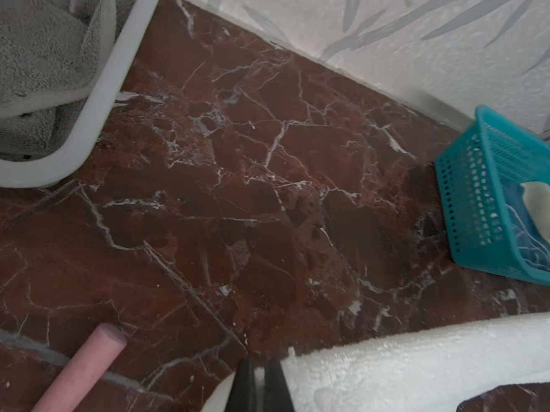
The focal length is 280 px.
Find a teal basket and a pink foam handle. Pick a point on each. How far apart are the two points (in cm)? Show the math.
Teal basket: pixel (510, 147), depth ≈ 52.1 cm
Pink foam handle: pixel (104, 345), depth ≈ 20.6 cm
Difference across the image ≈ 61.3 cm
Depth difference = 52.1 - 20.6 = 31.5 cm
Total distance = √(difference across the image² + depth difference²) = √(61.3² + 31.5²) = 68.9 cm
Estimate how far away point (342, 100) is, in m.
0.472
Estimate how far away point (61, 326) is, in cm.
22.5
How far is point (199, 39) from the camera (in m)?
0.376
